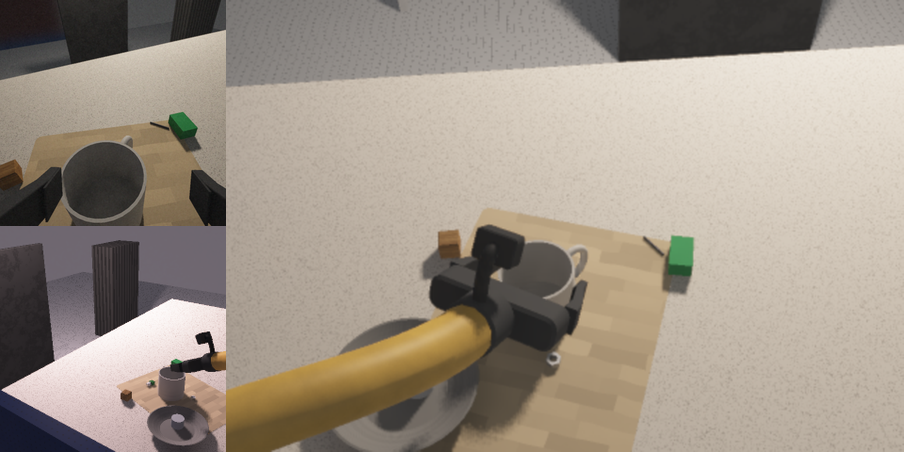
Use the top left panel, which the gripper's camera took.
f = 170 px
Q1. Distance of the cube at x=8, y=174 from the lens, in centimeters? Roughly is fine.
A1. 25 centimeters, roughly.

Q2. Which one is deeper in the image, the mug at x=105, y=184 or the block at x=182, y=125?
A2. It's the block.

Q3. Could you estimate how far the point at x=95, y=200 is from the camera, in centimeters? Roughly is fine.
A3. Looks like 23 centimeters.

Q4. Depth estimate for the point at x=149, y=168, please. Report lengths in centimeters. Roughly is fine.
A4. The depth is 27 centimeters.

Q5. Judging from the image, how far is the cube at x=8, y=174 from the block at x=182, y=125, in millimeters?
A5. Close to 294 millimeters.

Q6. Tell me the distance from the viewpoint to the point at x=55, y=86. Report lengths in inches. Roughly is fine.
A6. Roughly 20 inches from the viewpoint.

